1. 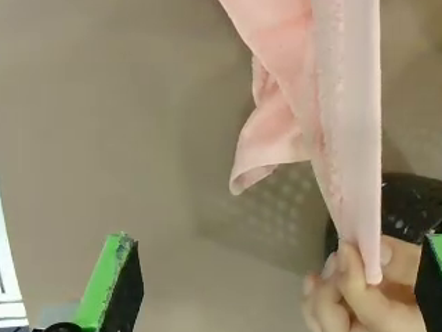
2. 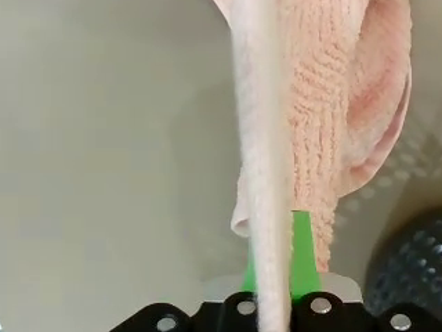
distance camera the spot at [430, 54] 44.9 cm.
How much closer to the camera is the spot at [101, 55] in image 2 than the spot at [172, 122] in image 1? 14.6 cm.
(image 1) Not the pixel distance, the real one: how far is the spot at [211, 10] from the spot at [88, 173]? 23.5 cm.
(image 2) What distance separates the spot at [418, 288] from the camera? 38.7 cm.
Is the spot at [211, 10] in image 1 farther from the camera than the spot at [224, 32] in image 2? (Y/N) Y.
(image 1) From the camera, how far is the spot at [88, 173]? 56.4 cm.
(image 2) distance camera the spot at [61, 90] 43.3 cm.
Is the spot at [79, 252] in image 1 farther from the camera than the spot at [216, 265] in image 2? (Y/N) Y.
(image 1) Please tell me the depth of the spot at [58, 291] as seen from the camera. 59.1 cm.
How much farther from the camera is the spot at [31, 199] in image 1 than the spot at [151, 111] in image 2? 11.1 cm.
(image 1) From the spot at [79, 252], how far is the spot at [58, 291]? 6.1 cm.
